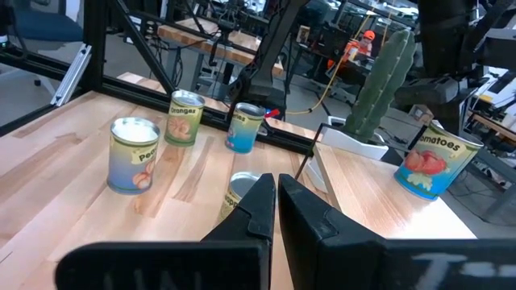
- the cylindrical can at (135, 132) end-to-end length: 4.5 inches
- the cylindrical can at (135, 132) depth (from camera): 14.6 inches
